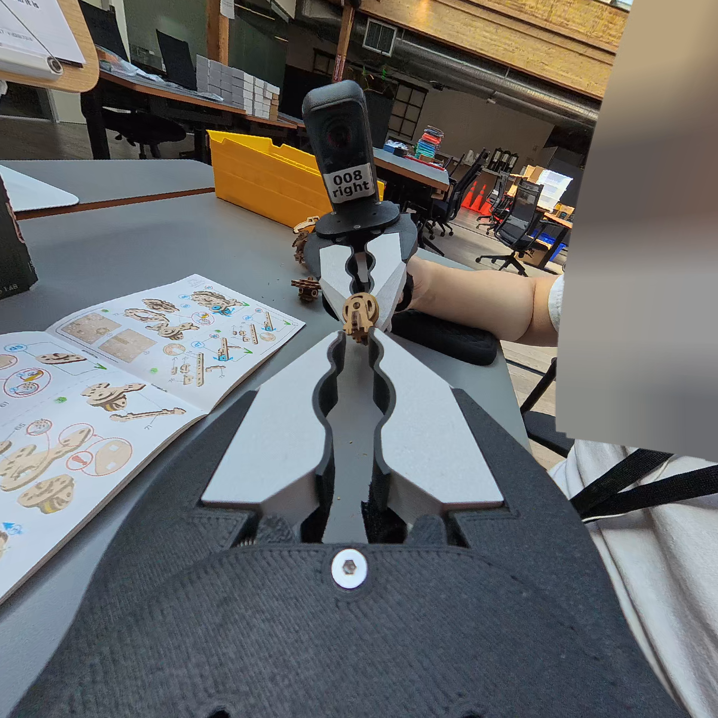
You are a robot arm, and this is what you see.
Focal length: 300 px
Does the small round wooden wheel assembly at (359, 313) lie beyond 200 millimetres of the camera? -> No.
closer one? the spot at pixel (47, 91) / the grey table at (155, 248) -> The grey table at (155, 248).
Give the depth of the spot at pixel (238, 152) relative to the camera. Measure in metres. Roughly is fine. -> Around 0.51 metres.
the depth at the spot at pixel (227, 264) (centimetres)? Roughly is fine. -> Approximately 39 centimetres.
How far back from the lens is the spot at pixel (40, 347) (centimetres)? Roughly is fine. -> Depth: 20 centimetres.
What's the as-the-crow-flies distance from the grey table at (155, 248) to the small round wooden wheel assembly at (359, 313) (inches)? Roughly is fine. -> They're about 13 inches apart.
